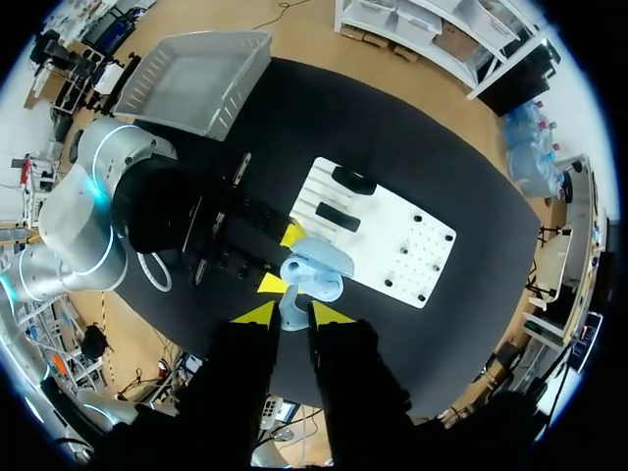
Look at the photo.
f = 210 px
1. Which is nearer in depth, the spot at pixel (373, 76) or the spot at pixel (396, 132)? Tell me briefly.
I'd say the spot at pixel (396, 132).
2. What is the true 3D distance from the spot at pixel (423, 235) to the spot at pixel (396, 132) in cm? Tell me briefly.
Looks like 18.9 cm.
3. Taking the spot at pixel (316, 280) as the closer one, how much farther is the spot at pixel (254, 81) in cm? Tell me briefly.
The gap is 17.1 cm.
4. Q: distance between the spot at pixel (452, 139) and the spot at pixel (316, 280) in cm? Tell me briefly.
Somewhere around 40.1 cm.
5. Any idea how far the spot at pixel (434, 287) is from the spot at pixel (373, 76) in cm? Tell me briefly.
Approximately 132.8 cm.
